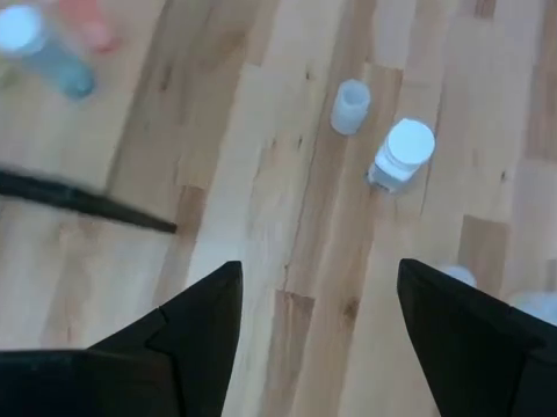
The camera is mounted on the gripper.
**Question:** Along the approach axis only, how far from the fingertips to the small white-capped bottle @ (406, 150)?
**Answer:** 8.5 inches

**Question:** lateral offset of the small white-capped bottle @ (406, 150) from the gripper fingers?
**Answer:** Right 3.5 inches

